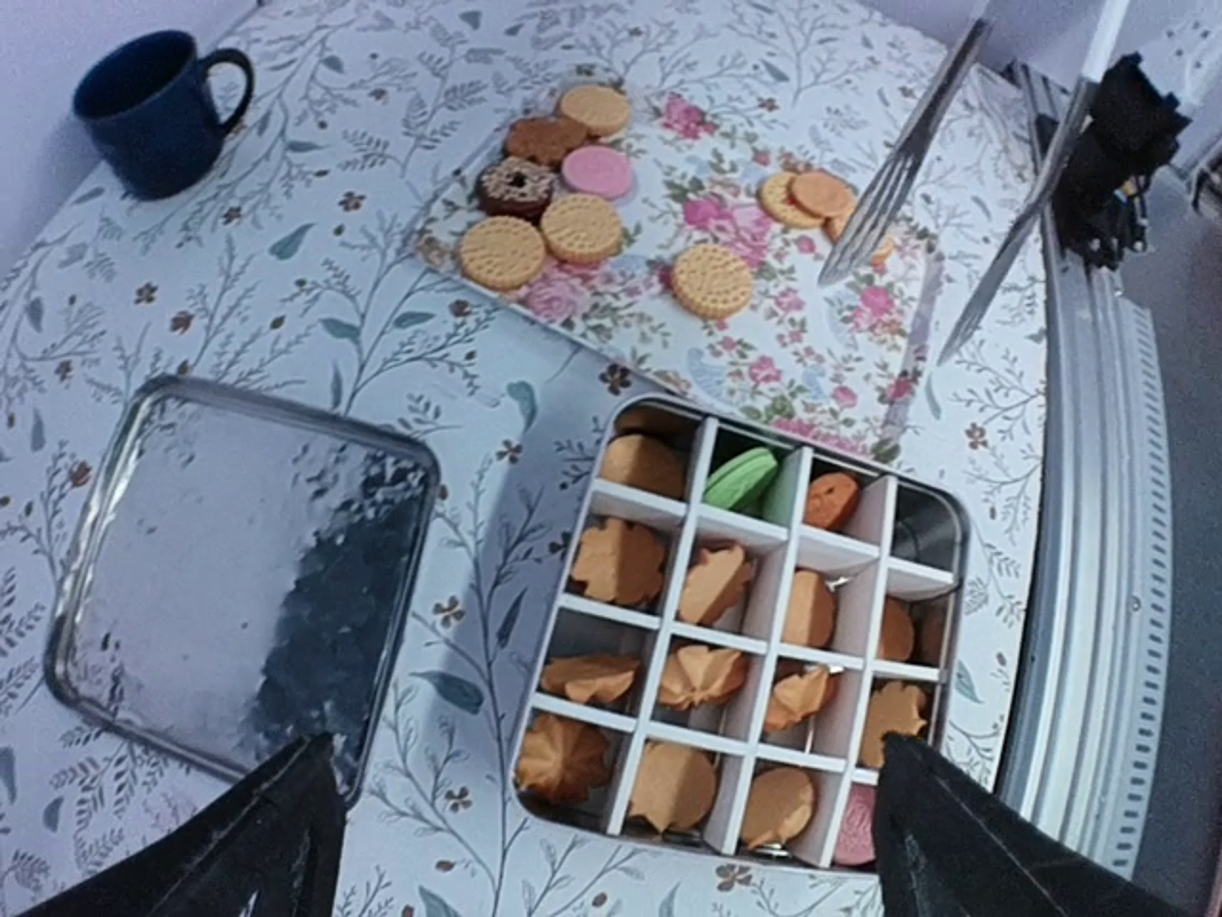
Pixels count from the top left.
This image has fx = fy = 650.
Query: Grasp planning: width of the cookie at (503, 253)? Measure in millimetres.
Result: Approx. 47 mm.
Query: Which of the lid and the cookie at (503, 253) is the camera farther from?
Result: The cookie.
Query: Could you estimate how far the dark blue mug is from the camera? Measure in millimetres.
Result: Approx. 278 mm.
